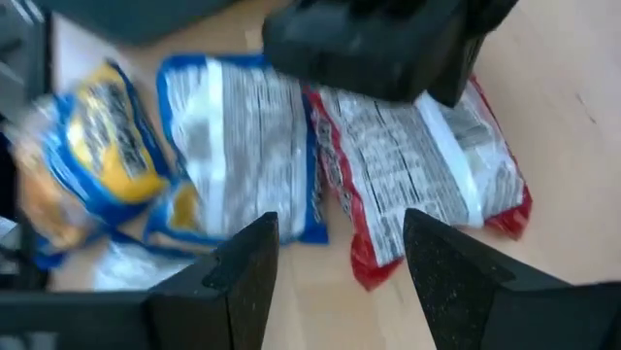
### Given the wrist camera frame, should the end effector be moved up or down to point directly at the blue packet located at [243, 136]? Answer in a sentence.
The gripper, to aim squarely at the blue packet located at [243, 136], must move in the image up.

### Whether the blue packet located at [243, 136] is to the gripper's right.
No.

### Moving forward 5.6 inches along where it's aimed, does the hand stay short of the blue packet located at [243, 136]?
No.

